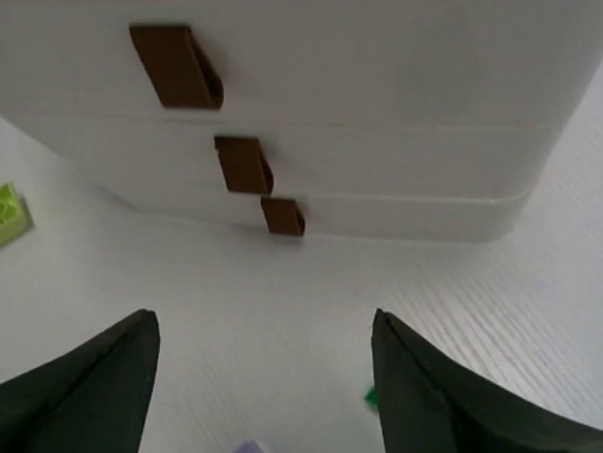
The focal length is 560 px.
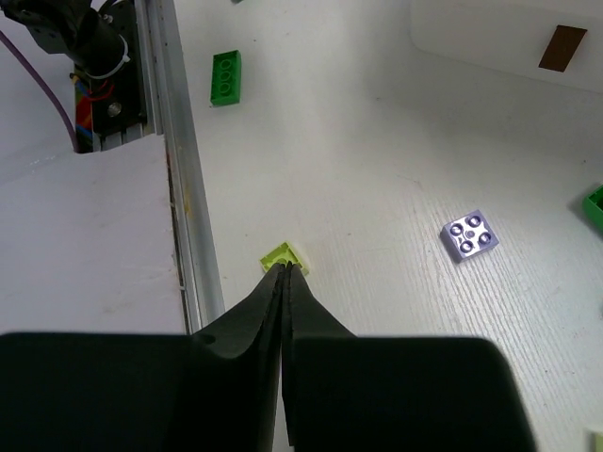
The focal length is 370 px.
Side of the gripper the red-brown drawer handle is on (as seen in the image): right
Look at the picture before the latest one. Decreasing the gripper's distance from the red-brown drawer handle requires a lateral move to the left.
